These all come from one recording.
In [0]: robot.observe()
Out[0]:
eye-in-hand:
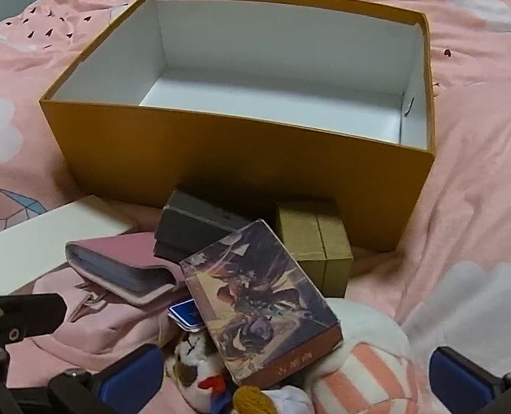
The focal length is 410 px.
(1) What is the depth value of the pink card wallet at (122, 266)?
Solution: About 0.251m.
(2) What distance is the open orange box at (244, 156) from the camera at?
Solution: About 0.287m.
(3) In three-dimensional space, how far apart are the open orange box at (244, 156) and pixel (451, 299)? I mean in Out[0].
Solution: About 0.167m.
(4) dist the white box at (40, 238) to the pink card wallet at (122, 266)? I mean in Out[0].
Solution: About 0.094m.
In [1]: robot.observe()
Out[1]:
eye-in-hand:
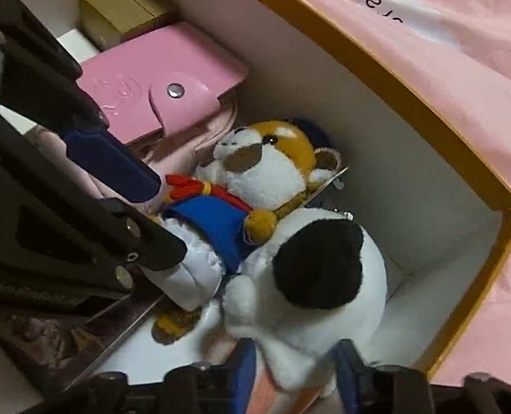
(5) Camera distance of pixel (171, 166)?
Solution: About 0.223m.
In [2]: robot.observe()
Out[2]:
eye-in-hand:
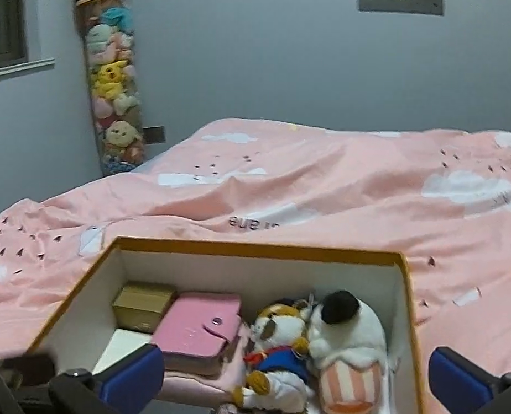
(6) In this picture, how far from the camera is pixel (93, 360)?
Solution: About 0.365m.
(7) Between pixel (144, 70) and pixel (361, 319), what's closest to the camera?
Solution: Pixel (361, 319).
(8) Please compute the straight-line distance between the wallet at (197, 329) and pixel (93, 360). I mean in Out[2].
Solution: About 0.112m.
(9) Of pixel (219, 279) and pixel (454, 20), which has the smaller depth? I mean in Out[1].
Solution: Pixel (219, 279).
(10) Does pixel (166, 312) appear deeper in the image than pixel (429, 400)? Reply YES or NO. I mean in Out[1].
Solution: YES.
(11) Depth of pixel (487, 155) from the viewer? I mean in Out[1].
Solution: About 0.309m.
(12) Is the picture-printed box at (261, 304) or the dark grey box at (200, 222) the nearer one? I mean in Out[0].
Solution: The picture-printed box.
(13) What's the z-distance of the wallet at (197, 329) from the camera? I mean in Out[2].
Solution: About 0.369m.
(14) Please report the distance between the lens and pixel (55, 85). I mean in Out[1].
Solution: About 0.134m.
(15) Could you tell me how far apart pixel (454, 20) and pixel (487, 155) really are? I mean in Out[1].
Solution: About 0.174m.
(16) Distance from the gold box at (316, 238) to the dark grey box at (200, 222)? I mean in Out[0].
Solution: About 0.075m.
